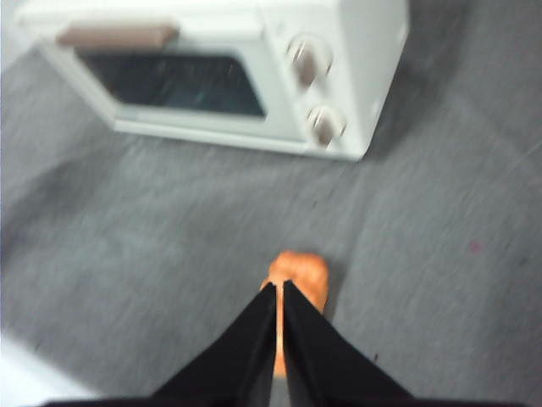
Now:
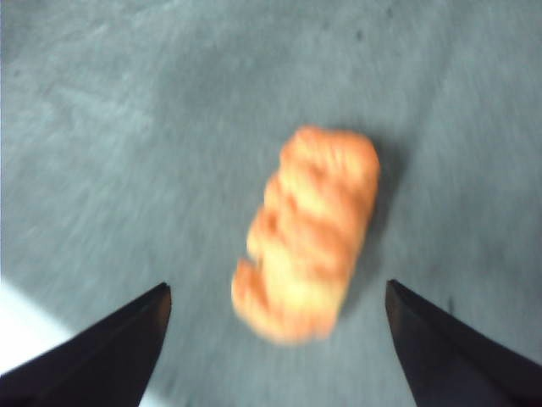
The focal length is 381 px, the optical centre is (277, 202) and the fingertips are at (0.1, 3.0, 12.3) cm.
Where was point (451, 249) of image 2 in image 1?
[374, 324]
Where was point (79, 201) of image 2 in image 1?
[123, 303]
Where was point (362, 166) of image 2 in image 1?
[318, 272]
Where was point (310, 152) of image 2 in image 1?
[288, 264]
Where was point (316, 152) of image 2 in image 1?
[291, 264]
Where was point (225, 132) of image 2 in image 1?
[232, 257]
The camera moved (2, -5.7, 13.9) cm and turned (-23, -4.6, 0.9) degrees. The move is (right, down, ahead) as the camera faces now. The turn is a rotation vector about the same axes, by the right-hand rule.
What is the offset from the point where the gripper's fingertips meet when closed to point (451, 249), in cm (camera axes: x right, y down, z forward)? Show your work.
In image 1: (374, 324)
Lens distortion: small
With the camera's turn undone = (374, 324) rotated by (23, 4.6, -0.9) degrees = (403, 166)
Disparity in y = 166 - 249 = -83 px
Pixels from centre = 166 - 202 = -36 px
Depth = (focal length * move down - pixels from centre * move ahead) / disparity = (381 * (-5.7) - (-36) * 13.9) / (-83) = (-2171.7 - (-500.4)) / (-83) = -1671.3 / (-83) = 20.1 cm
Right of the camera = (x - centre x) * depth / focal length = (451 - 277) * 20.1 / 381 = 9.2 cm
Down from the camera = (y - centre y) * depth / focal length = (249 - 202) * 20.1 / 381 = 2.5 cm
From the fingertips = (right, down, depth) - fingertips = (9.2, 2.5, 20.1) - (0.1, 3.0, 12.3) = (9.1, -0.5, 7.8) cm
Between the fingers? no
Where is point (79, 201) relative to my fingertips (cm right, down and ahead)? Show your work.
In image 1: (123, 303)
Lens distortion: small
With the camera's turn undone = (123, 303) rotated by (23, 4.6, -0.9) degrees = (161, 149)
Disparity in x = 161 - 79 = 82 px
Pixels from centre = 161 - 277 = -116 px
Depth = (focal length * move right - pixels from centre * move ahead) / disparity = (381 * 2 - (-116) * 13.9) / 82 = (762 - (-1612.4)) / 82 = 2374.4 / 82 = 29.0 cm
Right of the camera = (x - centre x) * depth / focal length = (79 - 277) * 29.0 / 381 = -15.1 cm
Down from the camera = (y - centre y) * depth / focal length = (201 - 202) * 29.0 / 381 = -0.1 cm
From the fingertips = (right, down, depth) - fingertips = (-15.1, -0.1, 29.0) - (0.1, 3.0, 12.3) = (-15.2, -3.1, 16.7) cm
Between the fingers? no
